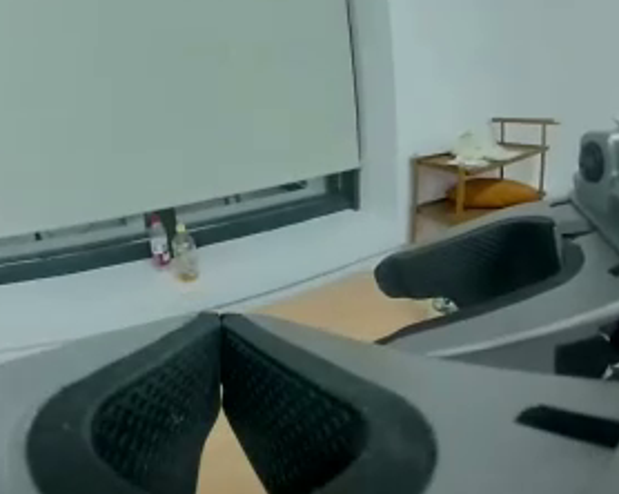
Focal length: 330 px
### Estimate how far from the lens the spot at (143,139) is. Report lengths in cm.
About 103 centimeters.

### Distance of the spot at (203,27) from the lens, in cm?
About 97 centimeters.

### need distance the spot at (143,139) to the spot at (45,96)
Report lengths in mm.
About 373 millimeters.

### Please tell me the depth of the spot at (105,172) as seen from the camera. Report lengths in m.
About 1.00 meters.

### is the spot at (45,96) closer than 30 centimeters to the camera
No.

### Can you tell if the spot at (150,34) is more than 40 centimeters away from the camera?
Yes.

